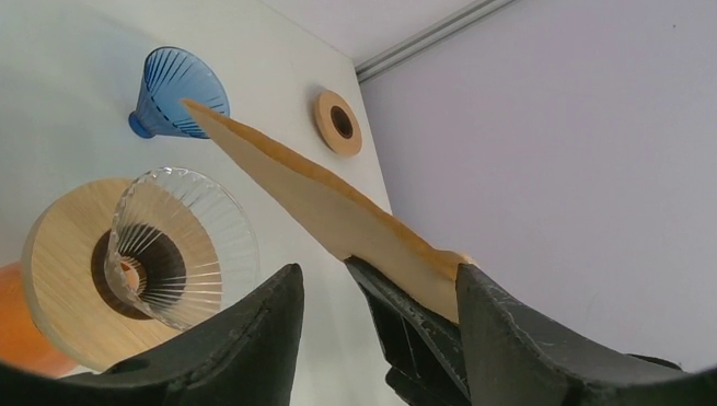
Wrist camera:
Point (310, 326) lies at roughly 61.7 cm from the camera.
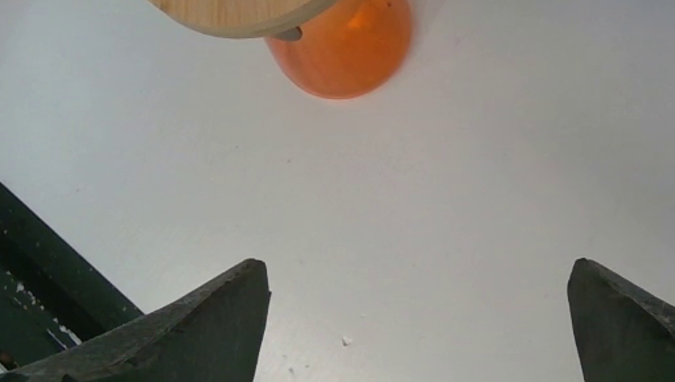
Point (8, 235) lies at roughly 43.0 cm from the camera.
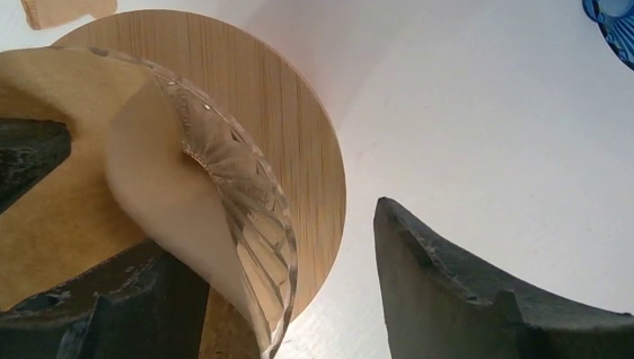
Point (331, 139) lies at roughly 15.0 cm from the camera.
